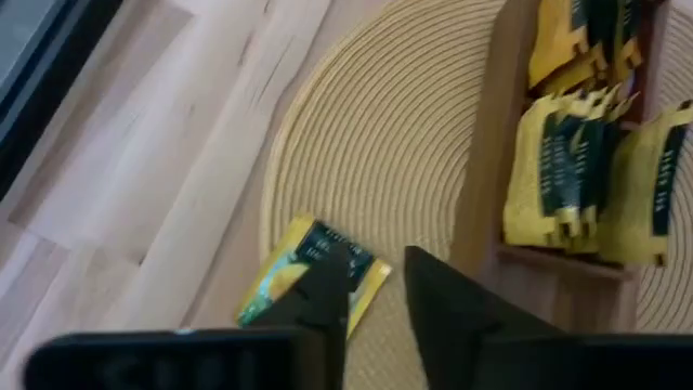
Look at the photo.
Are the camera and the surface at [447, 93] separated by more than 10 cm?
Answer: yes
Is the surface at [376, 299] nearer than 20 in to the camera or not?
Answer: yes
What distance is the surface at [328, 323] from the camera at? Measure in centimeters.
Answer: about 6.1 cm
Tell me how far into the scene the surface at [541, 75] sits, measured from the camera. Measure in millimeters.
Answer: about 166 mm
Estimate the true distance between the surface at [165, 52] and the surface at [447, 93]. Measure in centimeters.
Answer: about 19.0 cm
